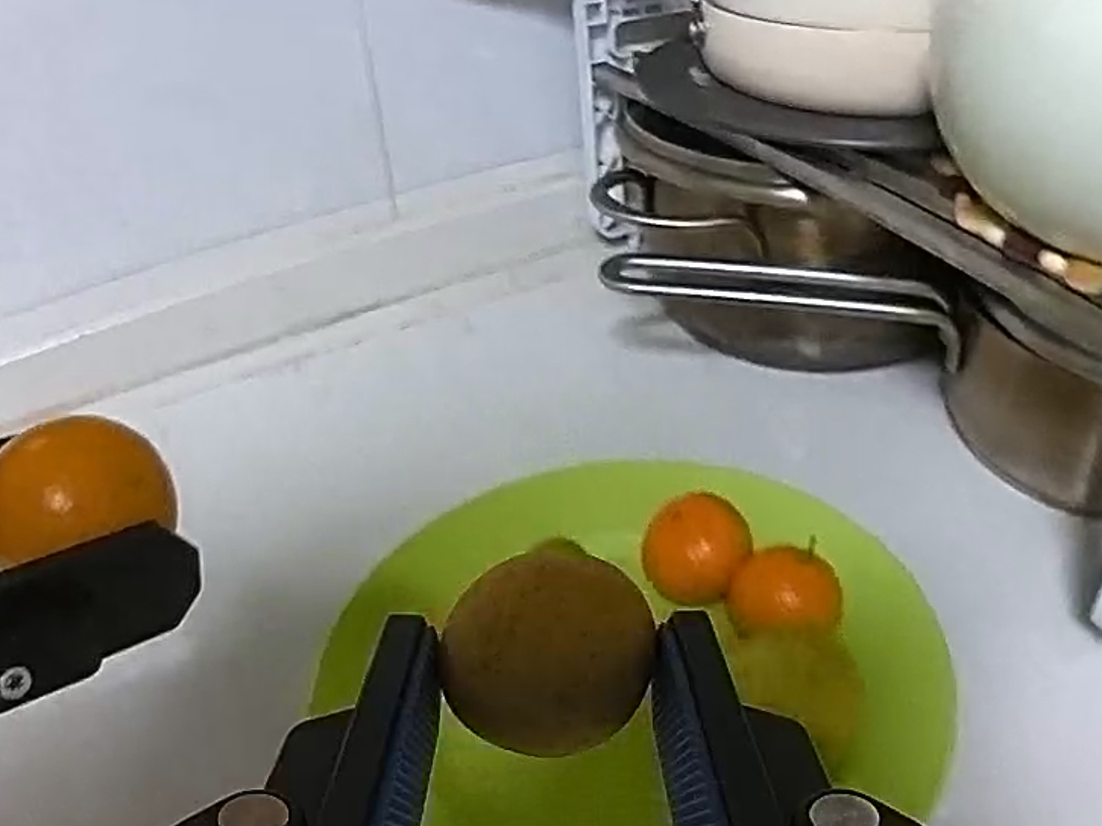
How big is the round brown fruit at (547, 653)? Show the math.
True size ≈ 2.7 cm
Opposite edges: (494, 746), (601, 559)
Size in pixels = √((601 - 494)² + (746 - 559)²) = 215 px
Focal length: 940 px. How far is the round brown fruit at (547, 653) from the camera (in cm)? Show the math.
Distance from the camera = focal length × true size / size in pixels = 940 × 2.7 / 215 = 11.8 cm
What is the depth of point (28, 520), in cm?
13.3
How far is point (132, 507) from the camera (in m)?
0.137
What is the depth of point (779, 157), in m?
0.392
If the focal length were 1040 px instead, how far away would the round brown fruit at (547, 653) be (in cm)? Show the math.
Distance from the camera = focal length × true size / size in pixels = 1040 × 2.7 / 215 = 13.1 cm
